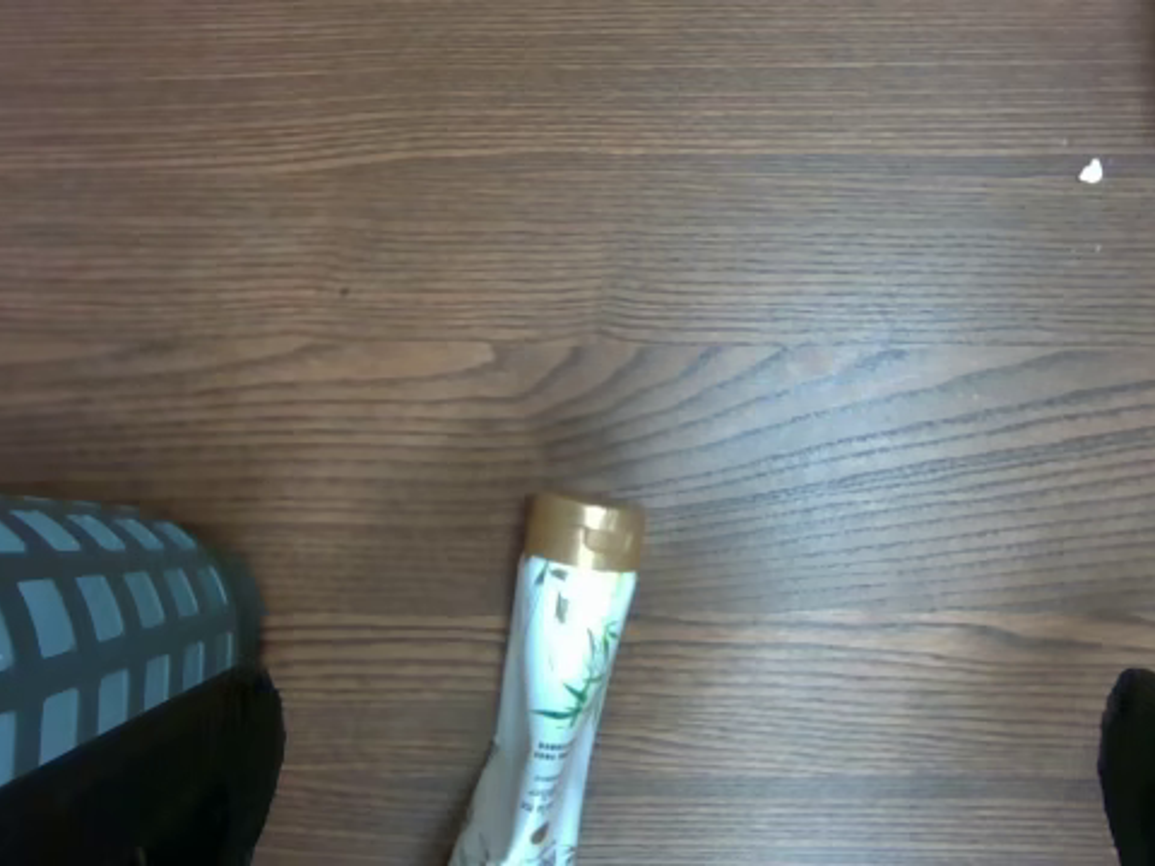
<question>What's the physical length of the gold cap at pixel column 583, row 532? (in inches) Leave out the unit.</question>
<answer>1.8</answer>
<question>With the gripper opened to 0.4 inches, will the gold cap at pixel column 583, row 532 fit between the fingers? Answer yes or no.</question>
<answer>No</answer>
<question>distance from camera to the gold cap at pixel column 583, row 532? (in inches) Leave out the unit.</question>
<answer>11.9</answer>
